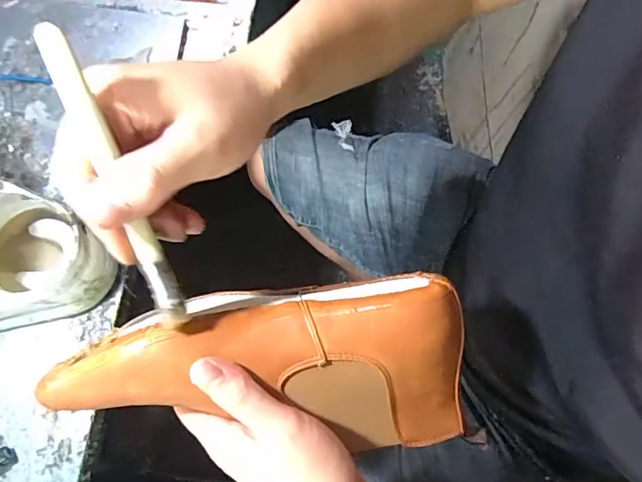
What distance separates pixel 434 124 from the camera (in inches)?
50.65

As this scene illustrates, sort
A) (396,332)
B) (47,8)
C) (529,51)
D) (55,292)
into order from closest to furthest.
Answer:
(396,332) < (55,292) < (47,8) < (529,51)

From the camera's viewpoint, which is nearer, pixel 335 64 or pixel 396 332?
pixel 396 332

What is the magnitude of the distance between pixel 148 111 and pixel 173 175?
0.04 metres

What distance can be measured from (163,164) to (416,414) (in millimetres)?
223

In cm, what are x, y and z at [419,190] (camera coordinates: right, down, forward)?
(13.0, -6.2, 61.6)

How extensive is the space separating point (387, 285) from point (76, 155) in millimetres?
206

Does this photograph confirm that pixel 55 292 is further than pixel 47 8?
No

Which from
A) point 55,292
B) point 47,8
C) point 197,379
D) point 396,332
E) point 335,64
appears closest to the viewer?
point 197,379

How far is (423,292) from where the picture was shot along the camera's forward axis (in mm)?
292

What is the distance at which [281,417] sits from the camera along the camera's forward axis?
25.7 centimetres

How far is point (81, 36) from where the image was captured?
534mm

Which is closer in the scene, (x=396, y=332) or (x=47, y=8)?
(x=396, y=332)

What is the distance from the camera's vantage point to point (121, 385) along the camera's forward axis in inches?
10.80

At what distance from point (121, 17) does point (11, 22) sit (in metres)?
0.12

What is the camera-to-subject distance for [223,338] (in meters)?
0.28

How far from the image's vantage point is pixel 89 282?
0.42 meters

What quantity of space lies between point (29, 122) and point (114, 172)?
0.37 m

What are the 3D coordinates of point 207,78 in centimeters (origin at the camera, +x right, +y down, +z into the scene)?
(-5.8, -8.2, 25.4)

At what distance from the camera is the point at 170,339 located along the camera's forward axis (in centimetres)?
27.0

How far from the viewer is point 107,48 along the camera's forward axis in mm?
534

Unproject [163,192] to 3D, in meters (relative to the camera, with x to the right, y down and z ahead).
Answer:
(-0.074, -0.021, 0.225)

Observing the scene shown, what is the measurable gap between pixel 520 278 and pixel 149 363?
302 millimetres
